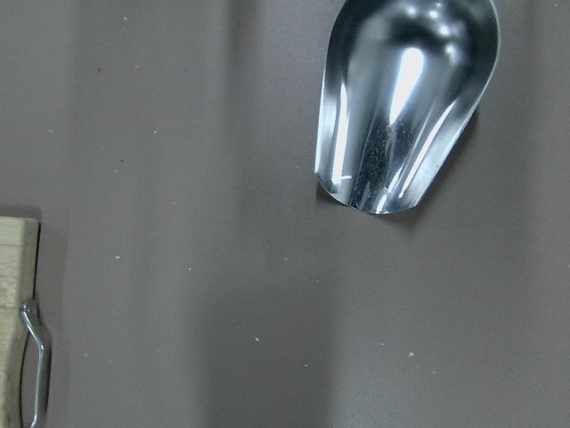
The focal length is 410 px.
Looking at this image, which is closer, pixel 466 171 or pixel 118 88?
pixel 466 171

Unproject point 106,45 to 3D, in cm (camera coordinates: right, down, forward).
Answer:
(-13.7, -12.8, 31.5)

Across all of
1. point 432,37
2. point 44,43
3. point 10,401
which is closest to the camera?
point 432,37

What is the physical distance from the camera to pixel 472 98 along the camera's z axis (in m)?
0.24

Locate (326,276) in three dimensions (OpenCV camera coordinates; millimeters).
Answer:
(28, 44, 281)

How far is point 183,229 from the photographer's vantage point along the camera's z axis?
0.978ft

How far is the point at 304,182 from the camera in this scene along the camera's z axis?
287mm

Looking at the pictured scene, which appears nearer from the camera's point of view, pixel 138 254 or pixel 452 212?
pixel 452 212

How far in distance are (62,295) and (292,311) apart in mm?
174

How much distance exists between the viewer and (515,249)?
0.867ft

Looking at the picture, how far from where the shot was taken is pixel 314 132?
11.32 inches

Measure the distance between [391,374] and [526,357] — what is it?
0.09 metres

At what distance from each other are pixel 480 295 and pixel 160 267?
0.22 m

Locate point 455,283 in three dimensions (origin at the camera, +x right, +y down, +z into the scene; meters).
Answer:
(0.110, 0.046, 0.269)

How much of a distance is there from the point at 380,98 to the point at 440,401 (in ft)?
0.65

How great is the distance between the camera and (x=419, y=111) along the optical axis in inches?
10.05

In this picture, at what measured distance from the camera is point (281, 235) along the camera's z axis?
0.943ft

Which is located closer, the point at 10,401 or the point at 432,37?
the point at 432,37

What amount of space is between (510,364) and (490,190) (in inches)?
4.39

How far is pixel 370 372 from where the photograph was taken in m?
0.27

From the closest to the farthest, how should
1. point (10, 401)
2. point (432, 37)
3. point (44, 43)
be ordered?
1. point (432, 37)
2. point (10, 401)
3. point (44, 43)

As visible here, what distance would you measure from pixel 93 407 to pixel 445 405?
248 millimetres

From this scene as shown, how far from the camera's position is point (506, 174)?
267 millimetres
